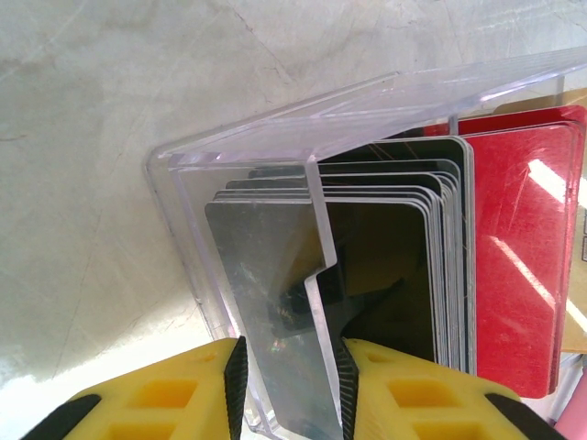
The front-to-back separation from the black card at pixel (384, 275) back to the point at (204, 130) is 0.023 m.
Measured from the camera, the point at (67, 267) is 0.086 m away.
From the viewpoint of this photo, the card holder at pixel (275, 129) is 0.103 m away.
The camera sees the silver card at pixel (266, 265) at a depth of 0.084 m.
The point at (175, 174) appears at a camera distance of 0.094 m.
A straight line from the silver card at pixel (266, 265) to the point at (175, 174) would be 0.035 m long.
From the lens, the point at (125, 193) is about 0.090 m away.
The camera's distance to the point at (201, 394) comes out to 0.062 m.
